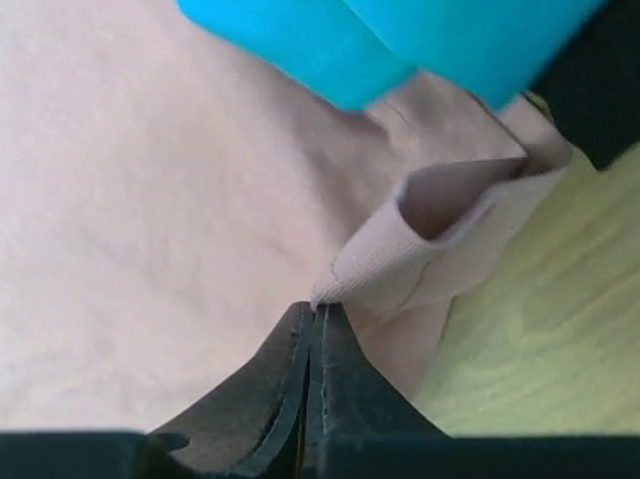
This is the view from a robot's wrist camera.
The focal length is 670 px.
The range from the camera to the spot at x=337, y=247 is twenty-three centimetres.
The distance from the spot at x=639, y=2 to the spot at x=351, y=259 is eight centimetres.
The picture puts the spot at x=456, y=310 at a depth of twenty-two centimetres.
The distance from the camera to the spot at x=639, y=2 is fourteen centimetres.
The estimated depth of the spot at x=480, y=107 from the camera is twenty centimetres.
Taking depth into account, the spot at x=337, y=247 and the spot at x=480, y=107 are seven centimetres apart.
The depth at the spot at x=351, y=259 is fourteen centimetres.
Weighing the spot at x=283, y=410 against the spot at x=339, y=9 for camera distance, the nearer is the spot at x=283, y=410.
